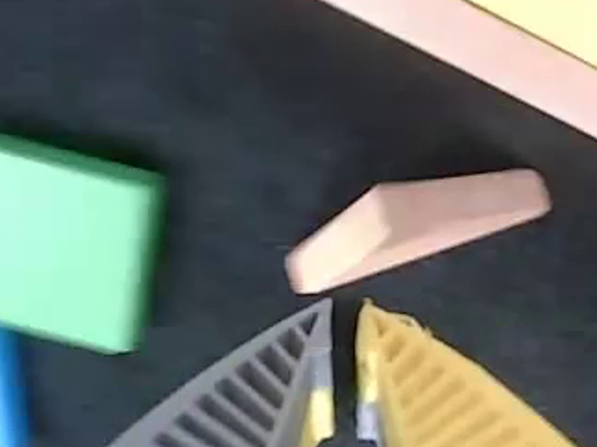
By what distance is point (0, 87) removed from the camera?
162 mm

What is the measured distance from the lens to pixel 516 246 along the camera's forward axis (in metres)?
0.152

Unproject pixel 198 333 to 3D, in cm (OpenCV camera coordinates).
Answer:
(-2.0, 2.2, 17.4)

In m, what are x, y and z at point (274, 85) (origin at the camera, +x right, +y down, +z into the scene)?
(-0.004, -0.025, 0.151)

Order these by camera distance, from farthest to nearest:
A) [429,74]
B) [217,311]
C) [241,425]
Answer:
[217,311], [429,74], [241,425]

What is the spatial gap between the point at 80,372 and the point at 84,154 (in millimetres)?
49

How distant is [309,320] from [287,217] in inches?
1.56

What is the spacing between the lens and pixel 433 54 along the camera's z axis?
0.140 metres

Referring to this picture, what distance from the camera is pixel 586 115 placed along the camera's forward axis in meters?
0.138

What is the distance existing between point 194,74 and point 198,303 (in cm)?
4.7

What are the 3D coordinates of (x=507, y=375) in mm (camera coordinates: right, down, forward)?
(41, 30, 163)

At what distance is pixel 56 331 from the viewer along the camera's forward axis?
0.169m

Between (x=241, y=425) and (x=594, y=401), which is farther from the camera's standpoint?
(x=594, y=401)

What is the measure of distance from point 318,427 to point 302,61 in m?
0.064

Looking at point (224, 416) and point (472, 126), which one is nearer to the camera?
point (224, 416)

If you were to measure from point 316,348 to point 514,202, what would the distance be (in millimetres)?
47

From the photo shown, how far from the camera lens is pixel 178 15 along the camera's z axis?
149mm

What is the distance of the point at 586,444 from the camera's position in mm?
165

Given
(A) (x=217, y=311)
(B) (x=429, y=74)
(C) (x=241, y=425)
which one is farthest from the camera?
(A) (x=217, y=311)

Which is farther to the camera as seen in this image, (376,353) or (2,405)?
(2,405)

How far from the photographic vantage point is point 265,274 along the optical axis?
0.543ft

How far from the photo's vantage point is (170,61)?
153 millimetres

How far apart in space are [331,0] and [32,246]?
0.072 meters
